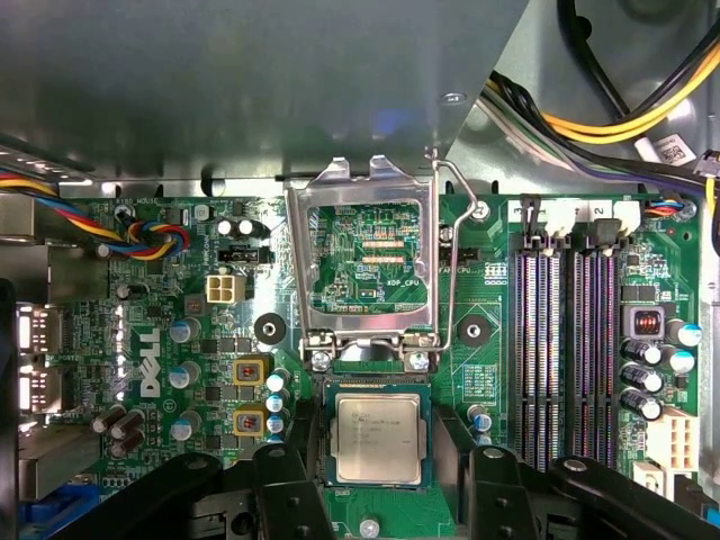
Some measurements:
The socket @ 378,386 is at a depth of 159 millimetres.
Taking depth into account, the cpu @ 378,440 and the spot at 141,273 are 108 millimetres apart.
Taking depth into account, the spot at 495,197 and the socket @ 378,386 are 80 millimetres apart.
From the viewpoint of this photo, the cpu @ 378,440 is 157 millimetres away.
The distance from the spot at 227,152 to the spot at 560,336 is 129 millimetres.
